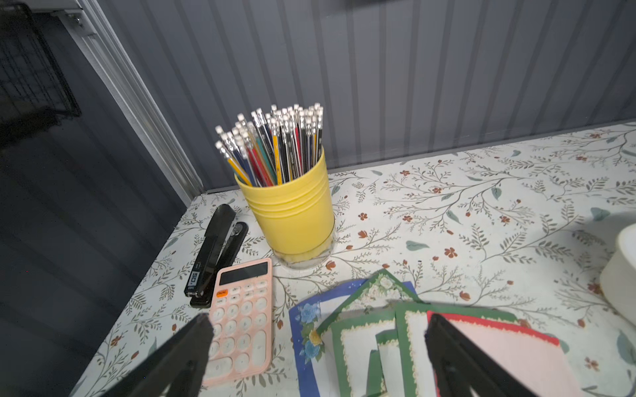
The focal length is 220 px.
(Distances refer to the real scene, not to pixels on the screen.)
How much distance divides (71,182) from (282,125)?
0.333 meters

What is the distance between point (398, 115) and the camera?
48.0 centimetres

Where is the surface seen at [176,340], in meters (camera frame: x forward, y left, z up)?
(0.077, 0.049, -0.046)

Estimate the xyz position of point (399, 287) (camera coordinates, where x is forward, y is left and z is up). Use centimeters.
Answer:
(28.8, -10.6, -10.8)

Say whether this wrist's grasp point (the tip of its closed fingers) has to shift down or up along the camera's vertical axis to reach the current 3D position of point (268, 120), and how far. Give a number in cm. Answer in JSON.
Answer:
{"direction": "up", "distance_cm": 14.7}

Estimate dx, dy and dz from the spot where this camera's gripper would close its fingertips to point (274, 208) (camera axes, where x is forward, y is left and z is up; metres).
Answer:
(0.158, 0.049, 0.040)

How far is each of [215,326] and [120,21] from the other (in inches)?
18.96

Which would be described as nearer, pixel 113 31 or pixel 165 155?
pixel 113 31

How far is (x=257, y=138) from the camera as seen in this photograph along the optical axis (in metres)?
0.266

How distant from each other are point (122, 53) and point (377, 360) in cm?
59.1

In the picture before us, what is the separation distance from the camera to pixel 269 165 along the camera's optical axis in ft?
0.910

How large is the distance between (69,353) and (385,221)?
1.603 feet

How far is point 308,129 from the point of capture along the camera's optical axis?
0.849ft

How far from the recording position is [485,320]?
232 mm

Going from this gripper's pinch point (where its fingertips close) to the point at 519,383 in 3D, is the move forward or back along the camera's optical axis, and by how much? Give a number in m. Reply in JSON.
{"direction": "back", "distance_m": 0.035}

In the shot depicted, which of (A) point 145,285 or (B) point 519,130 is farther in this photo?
(B) point 519,130

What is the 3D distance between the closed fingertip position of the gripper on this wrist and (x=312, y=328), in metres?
0.196

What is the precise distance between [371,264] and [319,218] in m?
0.107

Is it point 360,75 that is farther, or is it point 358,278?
point 360,75

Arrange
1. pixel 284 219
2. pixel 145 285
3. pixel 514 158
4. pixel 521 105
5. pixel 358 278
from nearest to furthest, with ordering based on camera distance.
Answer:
pixel 284 219
pixel 358 278
pixel 145 285
pixel 514 158
pixel 521 105

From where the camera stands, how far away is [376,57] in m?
0.413

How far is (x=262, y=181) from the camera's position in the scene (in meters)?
0.277

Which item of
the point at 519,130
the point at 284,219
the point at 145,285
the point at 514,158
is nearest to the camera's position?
the point at 284,219

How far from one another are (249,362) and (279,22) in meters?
0.470

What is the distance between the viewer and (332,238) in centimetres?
33.0

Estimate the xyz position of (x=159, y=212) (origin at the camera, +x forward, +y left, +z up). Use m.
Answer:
(0.470, 0.334, -0.028)

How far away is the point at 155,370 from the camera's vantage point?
0.212ft
